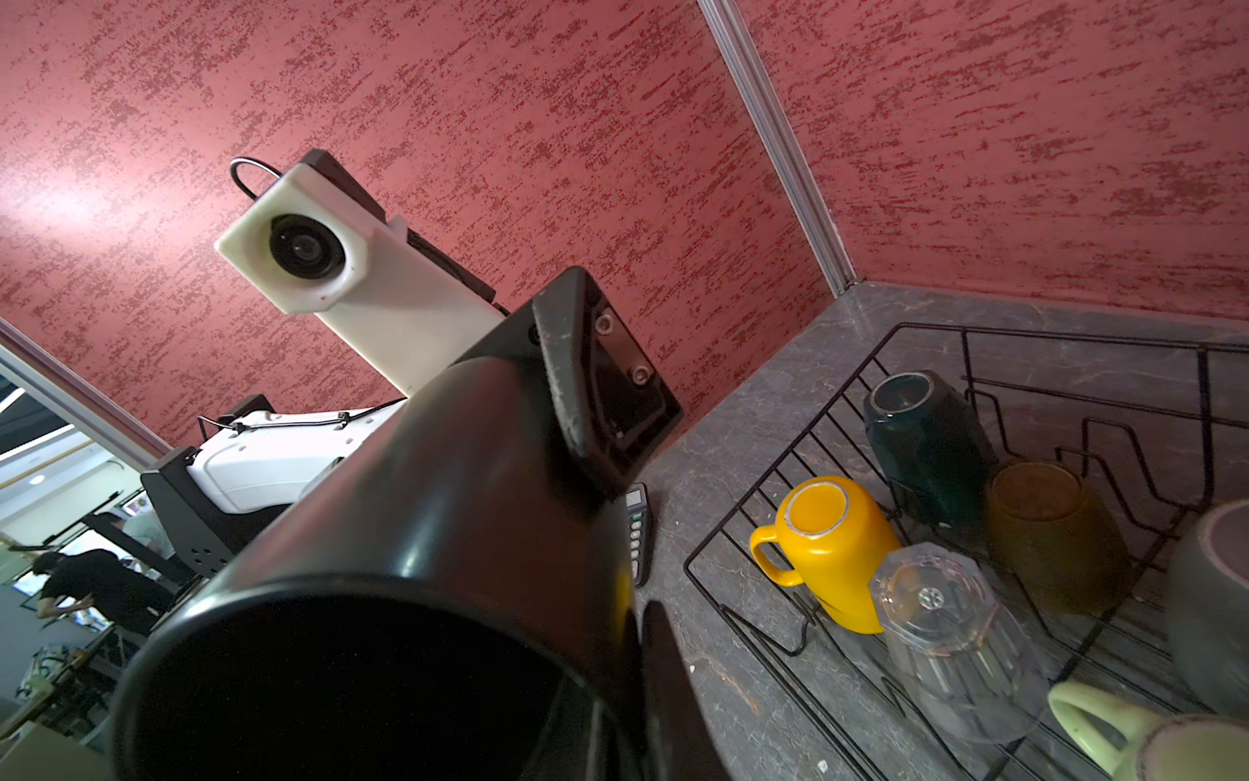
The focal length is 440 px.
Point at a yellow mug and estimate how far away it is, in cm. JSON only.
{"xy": [834, 535], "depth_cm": 32.6}
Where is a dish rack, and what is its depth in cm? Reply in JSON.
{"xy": [1116, 405], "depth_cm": 38.6}
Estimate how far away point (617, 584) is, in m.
0.084
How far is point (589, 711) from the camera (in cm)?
6.4
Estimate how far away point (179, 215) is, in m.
0.570
